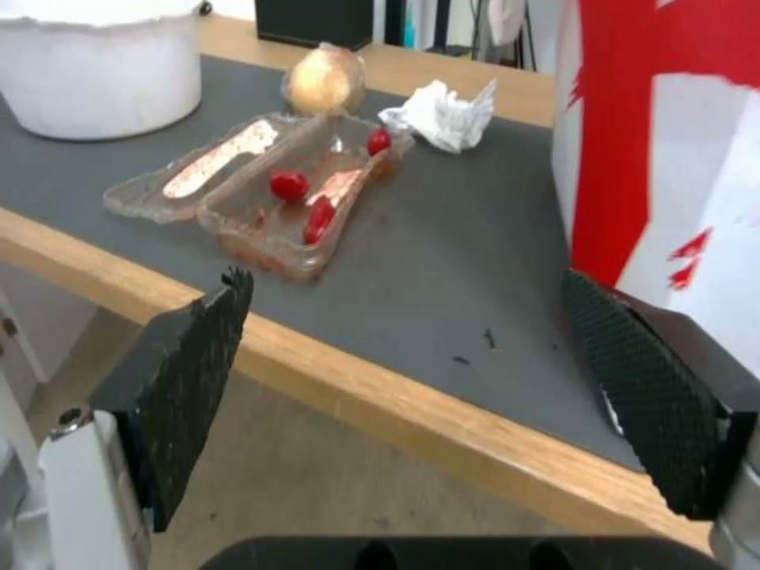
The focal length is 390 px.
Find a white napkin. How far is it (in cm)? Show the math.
Position in the image: (452, 123)
Edge pixels: (379, 117), (492, 116)
Apparent size = √((492 - 379)² + (117 - 116)²) = 113 px
Actual size ≈ 13.7 cm
Depth = focal length × actual size / apparent size = 390 × 13.7 / 113 = 47.3 cm
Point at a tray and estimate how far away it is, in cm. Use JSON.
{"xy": [254, 236], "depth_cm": 26.8}
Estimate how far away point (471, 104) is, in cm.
47.1
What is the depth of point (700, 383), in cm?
7.6
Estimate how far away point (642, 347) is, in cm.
9.1
